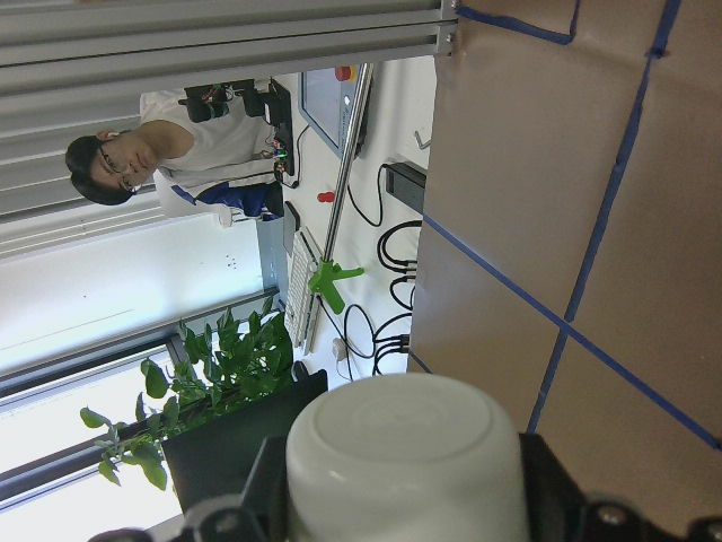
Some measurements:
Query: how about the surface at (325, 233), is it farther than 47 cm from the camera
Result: Yes
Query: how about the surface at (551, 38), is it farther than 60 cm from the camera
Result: No
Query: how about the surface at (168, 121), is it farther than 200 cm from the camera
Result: No
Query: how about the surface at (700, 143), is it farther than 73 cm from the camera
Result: No
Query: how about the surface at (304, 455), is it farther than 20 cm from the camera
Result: No
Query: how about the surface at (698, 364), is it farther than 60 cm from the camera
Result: No
